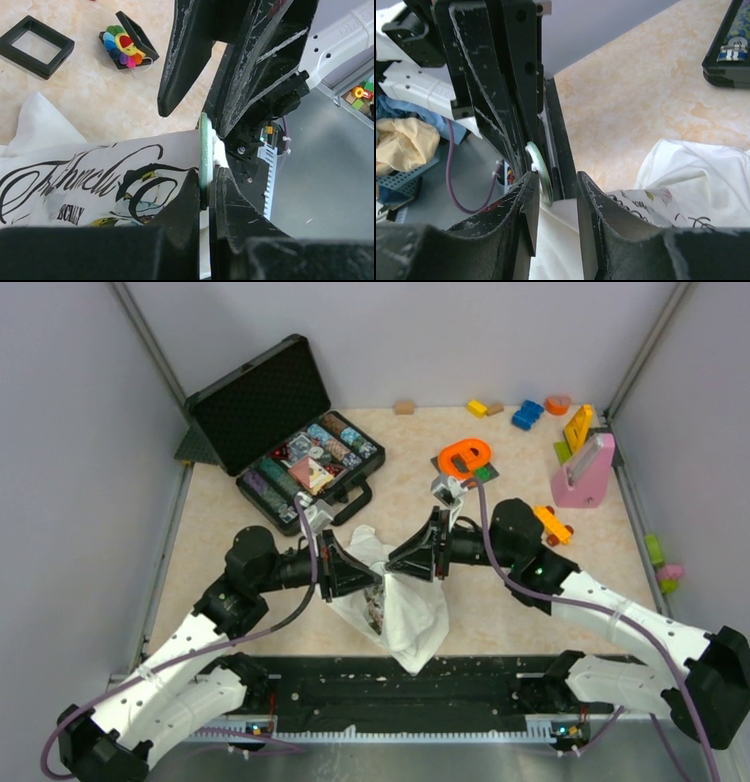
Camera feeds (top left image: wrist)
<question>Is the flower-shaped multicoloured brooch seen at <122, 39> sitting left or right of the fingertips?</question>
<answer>left</answer>
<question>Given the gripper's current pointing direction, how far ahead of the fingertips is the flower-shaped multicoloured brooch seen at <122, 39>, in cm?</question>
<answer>34.1 centimeters</answer>
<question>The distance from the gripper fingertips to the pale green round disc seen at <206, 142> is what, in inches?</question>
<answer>1.2 inches</answer>
